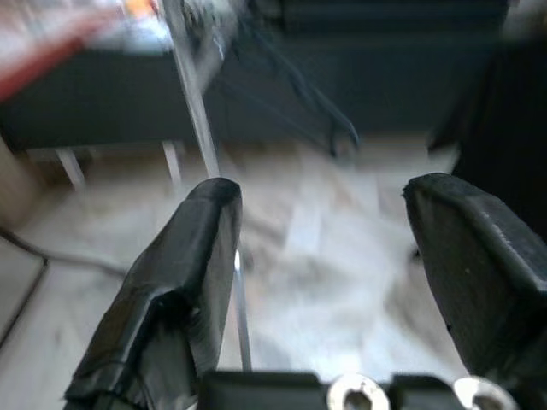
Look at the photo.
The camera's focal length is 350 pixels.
**Quick sanity check: pixel <277, 262> more than 210cm out from the camera?**
Nope

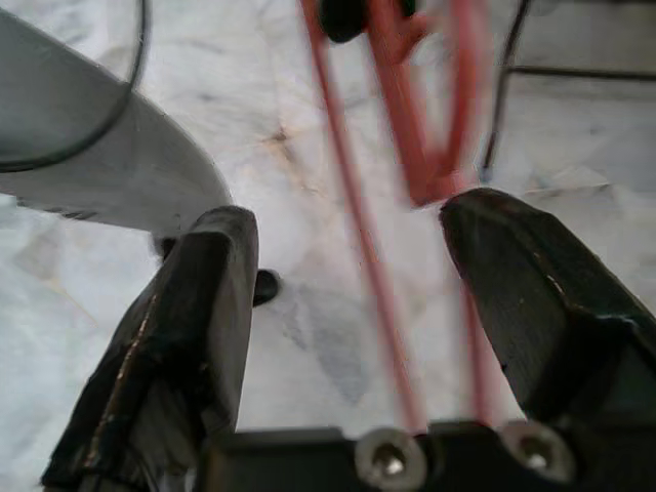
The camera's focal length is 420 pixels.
**Quick sanity check: pixel <636, 267> more than 50cm out from the camera?**
Yep

